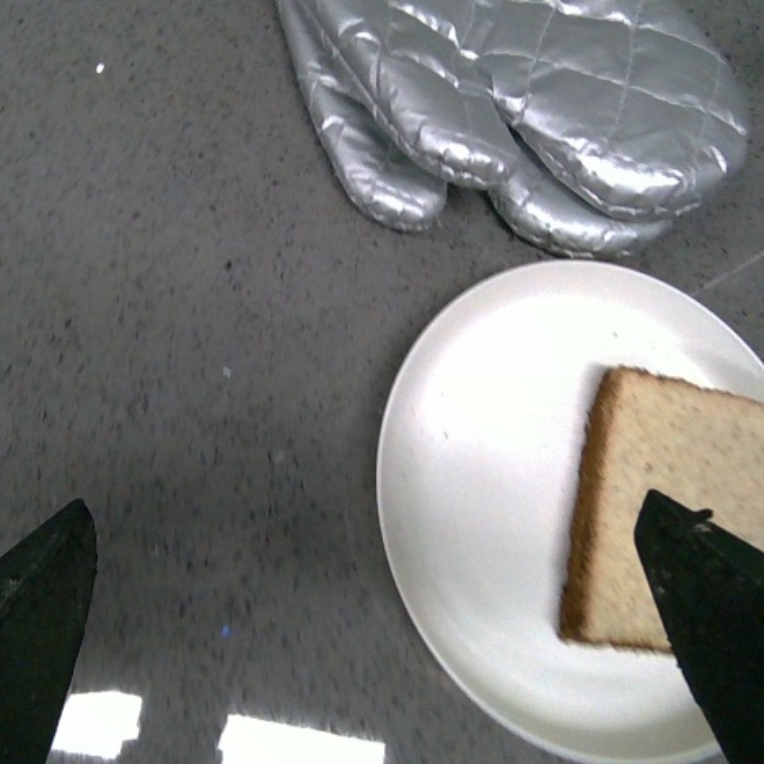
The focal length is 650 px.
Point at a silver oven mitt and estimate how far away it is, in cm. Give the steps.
Location: (618, 98)
Edge pixels: (316, 128), (745, 128)
Apparent size = 745 - 316 = 429 px
Real size ≈ 17.2 cm
Distance = focal length × real size / apparent size = 650 × 17.2 / 429 = 26.1 cm
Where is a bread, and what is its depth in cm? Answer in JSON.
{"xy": [738, 456], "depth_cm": 24.8}
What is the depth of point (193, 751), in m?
0.20
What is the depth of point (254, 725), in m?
0.21
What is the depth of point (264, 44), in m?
0.29
